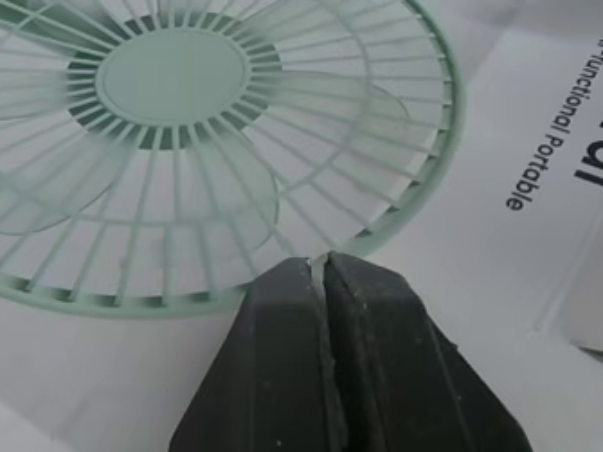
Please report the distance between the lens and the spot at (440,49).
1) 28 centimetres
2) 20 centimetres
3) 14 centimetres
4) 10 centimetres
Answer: 3) 14 centimetres
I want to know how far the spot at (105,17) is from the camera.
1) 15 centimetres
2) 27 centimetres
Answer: 1) 15 centimetres
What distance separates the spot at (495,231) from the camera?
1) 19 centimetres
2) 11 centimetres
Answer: 2) 11 centimetres
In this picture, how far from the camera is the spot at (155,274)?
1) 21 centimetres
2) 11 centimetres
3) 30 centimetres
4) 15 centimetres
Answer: 2) 11 centimetres
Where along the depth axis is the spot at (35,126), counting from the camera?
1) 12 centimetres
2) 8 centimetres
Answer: 1) 12 centimetres
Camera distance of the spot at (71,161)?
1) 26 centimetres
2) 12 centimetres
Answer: 2) 12 centimetres
